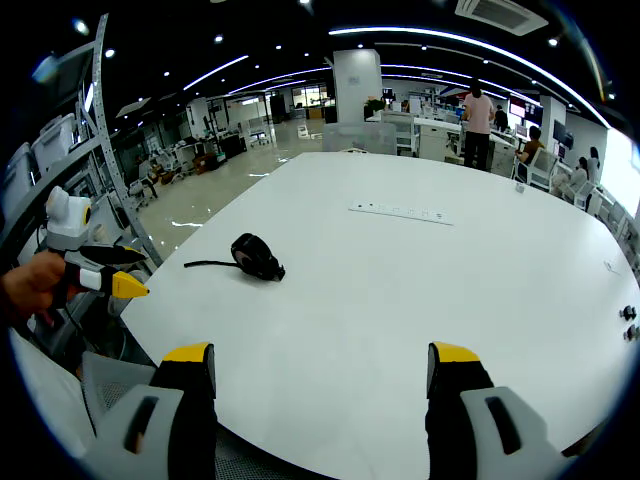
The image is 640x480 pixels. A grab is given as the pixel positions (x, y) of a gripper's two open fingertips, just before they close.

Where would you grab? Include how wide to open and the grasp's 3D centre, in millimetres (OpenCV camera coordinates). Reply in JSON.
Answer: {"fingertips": [[232, 259], [271, 245]], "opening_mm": 83, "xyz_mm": [-143, 13, 396]}

